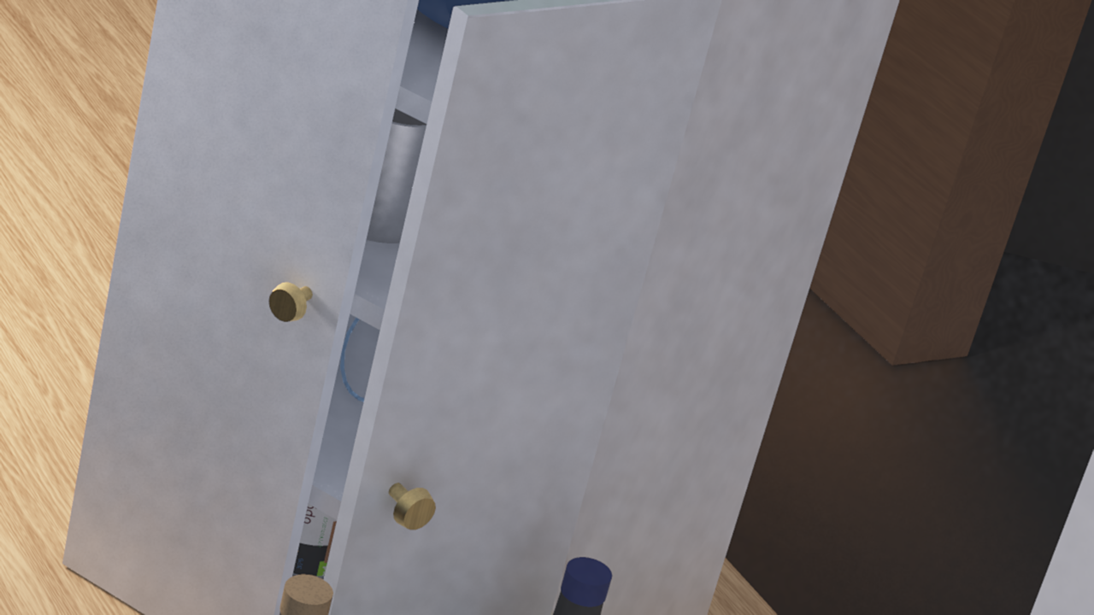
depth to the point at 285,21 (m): 1.86
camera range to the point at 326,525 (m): 2.16
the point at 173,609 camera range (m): 2.10
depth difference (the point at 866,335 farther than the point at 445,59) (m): 2.63
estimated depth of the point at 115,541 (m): 2.11
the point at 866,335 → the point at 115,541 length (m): 2.26
